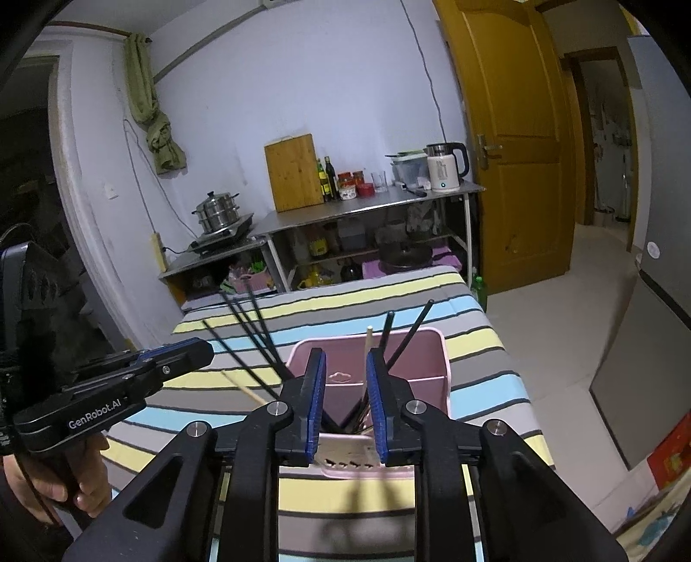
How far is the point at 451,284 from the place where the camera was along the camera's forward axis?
1.784ft

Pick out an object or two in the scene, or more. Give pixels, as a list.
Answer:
- pink utensil holder (445, 346)
- pale wooden chopstick (368, 346)

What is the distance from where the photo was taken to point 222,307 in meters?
0.71

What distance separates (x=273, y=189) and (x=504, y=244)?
4.798 ft

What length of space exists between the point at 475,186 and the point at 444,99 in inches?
26.99

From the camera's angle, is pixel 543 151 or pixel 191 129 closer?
pixel 543 151

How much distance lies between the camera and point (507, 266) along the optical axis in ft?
4.74

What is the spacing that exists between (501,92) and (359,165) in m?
0.98

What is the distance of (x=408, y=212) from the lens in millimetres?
1479

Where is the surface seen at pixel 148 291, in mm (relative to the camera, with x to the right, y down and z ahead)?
(-1109, 11, 1220)

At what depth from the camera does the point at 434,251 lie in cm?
146.6

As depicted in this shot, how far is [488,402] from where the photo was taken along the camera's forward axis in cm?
28.4

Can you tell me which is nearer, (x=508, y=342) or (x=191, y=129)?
(x=508, y=342)

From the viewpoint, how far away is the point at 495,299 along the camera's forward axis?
148.8 cm

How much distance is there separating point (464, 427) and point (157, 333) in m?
1.65

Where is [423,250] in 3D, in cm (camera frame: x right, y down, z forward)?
(44.0, -21.4, 139.9)

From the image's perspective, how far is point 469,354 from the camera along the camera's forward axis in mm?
365

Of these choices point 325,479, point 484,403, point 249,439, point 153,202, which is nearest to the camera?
point 249,439
